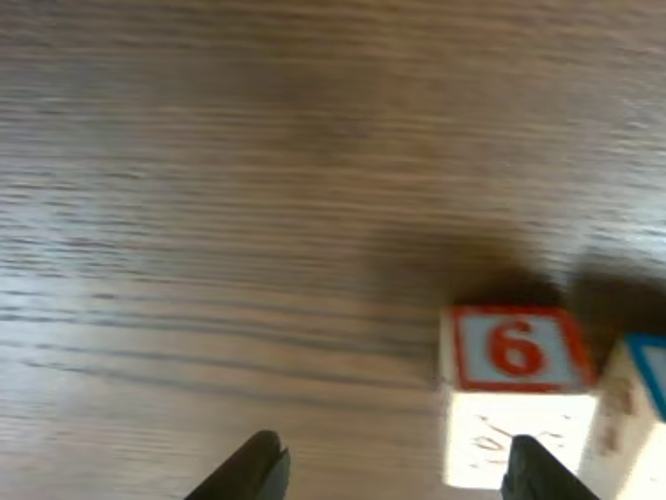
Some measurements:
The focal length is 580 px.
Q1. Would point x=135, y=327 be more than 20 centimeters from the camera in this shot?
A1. No.

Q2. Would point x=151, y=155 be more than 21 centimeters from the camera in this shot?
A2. No.

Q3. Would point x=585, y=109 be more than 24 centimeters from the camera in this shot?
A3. No.

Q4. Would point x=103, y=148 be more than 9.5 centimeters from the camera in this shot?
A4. Yes.

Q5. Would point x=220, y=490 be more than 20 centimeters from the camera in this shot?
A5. No.

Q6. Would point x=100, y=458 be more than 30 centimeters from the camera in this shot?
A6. No.

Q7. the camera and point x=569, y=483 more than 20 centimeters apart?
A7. No.

